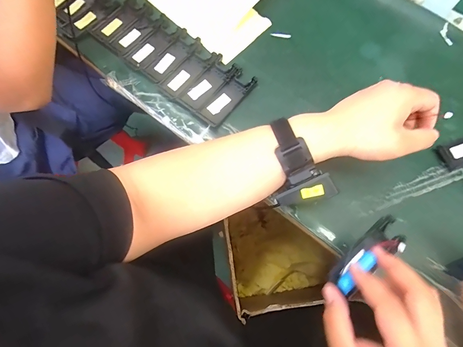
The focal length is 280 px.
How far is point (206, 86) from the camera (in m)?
0.413
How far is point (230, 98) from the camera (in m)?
0.405
